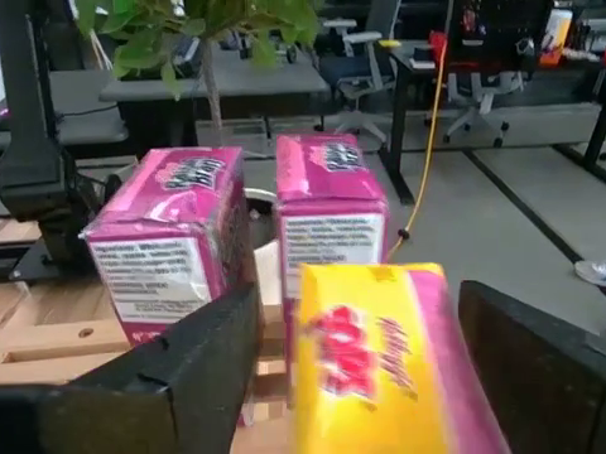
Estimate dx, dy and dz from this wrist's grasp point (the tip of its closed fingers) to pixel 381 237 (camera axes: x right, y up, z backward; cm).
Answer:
(1.4, 1.5, -4.5)

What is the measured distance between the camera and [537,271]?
1794 mm

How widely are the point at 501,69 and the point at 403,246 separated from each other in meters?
0.996

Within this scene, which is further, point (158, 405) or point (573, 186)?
point (573, 186)

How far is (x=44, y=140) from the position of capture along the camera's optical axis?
501 millimetres

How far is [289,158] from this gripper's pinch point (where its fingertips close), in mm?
85

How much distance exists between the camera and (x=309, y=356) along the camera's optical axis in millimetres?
89

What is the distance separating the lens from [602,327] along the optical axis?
4.930ft

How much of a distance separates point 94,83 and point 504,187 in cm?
225.3

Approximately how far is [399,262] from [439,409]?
1.864 meters

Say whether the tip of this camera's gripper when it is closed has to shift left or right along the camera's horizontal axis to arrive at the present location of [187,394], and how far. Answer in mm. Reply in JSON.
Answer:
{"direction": "left", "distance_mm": 34}

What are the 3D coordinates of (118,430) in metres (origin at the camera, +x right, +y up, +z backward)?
(-0.021, -0.023, -0.047)

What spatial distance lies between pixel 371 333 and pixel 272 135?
3.197 metres

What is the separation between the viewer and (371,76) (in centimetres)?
281.0

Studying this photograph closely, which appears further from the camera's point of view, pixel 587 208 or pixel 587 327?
pixel 587 208

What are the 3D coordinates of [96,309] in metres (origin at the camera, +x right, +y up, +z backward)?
(-0.256, -0.103, -0.521)

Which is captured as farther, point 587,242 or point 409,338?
point 587,242

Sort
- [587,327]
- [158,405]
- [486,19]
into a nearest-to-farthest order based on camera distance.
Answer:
[158,405] < [587,327] < [486,19]

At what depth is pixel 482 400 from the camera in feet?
0.264

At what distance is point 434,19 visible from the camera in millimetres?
2979

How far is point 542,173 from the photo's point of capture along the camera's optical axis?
2608mm

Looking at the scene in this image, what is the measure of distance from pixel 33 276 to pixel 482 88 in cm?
304.6

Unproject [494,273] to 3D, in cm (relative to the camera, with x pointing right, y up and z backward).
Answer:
(86.2, -20.7, -179.8)

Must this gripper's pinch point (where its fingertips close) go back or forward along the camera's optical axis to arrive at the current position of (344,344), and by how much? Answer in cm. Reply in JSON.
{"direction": "back", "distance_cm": 1.9}

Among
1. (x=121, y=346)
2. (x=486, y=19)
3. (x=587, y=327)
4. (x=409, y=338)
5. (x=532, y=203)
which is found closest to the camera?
(x=409, y=338)

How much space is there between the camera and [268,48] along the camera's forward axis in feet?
1.115

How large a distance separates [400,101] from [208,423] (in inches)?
97.25
